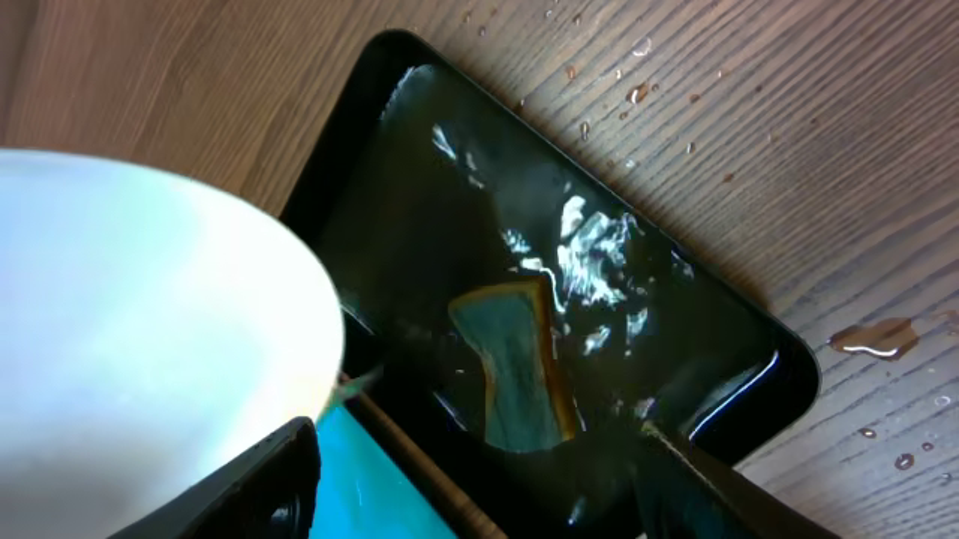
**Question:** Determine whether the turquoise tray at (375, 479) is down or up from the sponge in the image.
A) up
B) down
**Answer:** B

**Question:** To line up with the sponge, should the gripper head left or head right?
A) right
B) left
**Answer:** A

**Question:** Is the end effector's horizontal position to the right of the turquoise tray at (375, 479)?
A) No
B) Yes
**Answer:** B

